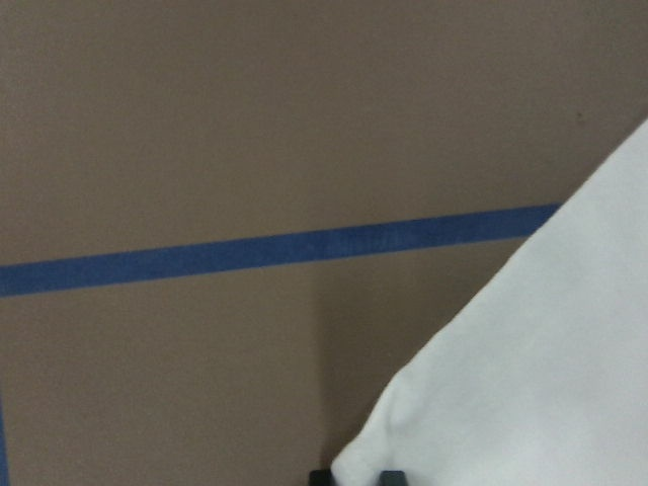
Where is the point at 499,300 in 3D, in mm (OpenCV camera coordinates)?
(59, 18, 158)

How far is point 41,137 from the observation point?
0.155 meters

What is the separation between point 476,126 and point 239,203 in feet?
0.277

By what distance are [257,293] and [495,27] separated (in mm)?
121

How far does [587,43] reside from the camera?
0.162 m

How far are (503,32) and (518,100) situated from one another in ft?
0.078

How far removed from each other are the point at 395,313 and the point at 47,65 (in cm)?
14.2

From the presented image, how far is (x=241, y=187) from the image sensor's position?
6.19 inches

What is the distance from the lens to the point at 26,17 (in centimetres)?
15.5

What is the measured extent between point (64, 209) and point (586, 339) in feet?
0.588

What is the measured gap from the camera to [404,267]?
16.0cm

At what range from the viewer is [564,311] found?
0.519ft

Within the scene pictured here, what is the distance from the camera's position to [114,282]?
0.155 metres

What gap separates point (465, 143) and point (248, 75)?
7.7 cm

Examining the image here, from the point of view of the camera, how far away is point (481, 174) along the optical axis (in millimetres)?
160

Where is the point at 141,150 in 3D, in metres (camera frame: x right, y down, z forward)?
(-0.061, -0.032, 0.156)

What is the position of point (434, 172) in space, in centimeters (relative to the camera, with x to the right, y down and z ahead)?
(3.7, -2.5, 16.0)

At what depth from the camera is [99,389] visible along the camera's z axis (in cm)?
15.5
